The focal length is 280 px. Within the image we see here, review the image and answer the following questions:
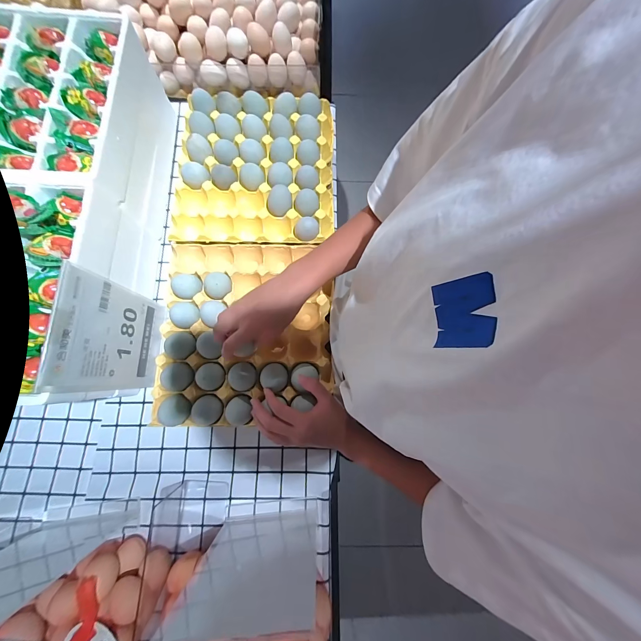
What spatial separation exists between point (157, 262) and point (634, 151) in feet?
2.05

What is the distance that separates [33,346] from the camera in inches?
13.66

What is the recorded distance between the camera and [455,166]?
0.21 meters

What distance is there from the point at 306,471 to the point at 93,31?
2.595ft

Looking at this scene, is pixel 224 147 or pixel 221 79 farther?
pixel 221 79

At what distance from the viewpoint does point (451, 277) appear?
208 mm

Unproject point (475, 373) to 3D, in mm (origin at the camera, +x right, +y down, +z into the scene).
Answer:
(100, 34, 179)

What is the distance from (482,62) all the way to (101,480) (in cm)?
71.7

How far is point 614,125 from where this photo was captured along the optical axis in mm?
135

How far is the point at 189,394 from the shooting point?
411 mm

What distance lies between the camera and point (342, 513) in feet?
4.15

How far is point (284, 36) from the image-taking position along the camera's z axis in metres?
0.56

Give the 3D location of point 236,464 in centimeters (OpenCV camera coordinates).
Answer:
(-14.5, 24.7, 47.5)

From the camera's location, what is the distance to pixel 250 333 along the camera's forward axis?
1.177ft

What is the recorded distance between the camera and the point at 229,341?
35.4cm

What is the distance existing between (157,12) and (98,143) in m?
0.44

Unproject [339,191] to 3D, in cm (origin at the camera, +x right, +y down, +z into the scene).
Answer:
(11.0, -72.6, 155.6)

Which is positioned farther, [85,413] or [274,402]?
[85,413]

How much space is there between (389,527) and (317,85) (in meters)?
1.64

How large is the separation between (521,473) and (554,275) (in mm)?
117

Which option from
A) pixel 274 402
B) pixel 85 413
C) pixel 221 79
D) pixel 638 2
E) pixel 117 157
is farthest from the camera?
pixel 221 79

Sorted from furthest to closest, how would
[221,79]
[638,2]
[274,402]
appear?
[221,79]
[274,402]
[638,2]

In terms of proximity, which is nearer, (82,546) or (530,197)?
(530,197)
